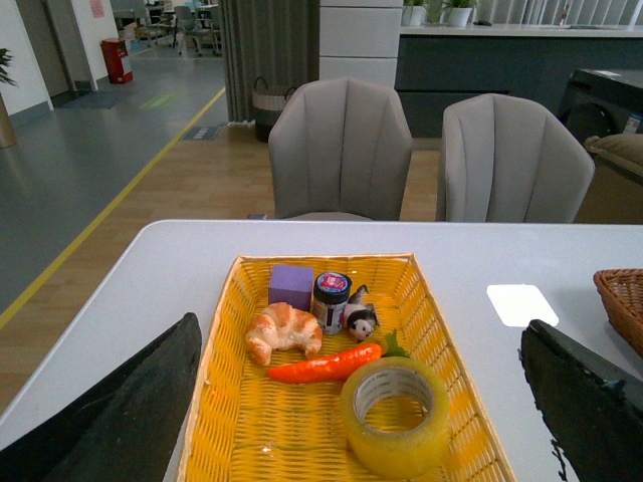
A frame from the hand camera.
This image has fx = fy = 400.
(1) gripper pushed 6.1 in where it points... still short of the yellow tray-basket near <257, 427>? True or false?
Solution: true
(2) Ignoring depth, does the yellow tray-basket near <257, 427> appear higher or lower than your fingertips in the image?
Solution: lower
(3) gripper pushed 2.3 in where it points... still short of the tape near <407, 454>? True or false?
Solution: true
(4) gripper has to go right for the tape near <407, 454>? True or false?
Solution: true
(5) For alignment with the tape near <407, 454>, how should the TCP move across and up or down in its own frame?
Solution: right: 2.7 in, then down: 10.8 in
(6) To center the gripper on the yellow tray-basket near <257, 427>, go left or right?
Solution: left
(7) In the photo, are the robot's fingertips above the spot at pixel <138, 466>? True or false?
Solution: true
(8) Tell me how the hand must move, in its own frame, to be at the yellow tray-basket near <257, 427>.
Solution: left: 3.0 in, then down: 12.3 in, then forward: 7.8 in
